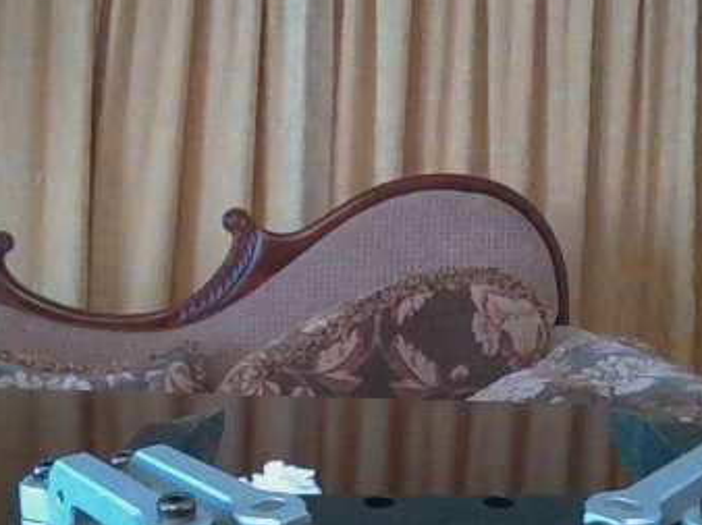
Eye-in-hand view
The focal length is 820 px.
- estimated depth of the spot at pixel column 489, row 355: 1.675 meters
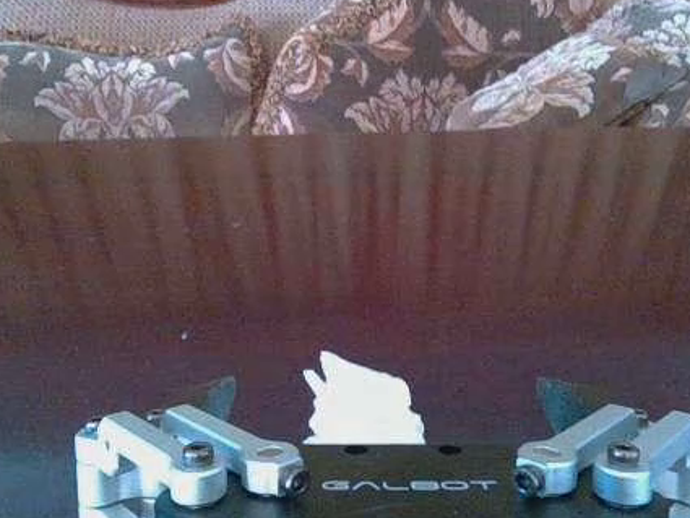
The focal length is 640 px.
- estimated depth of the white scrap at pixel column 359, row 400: 0.252 meters
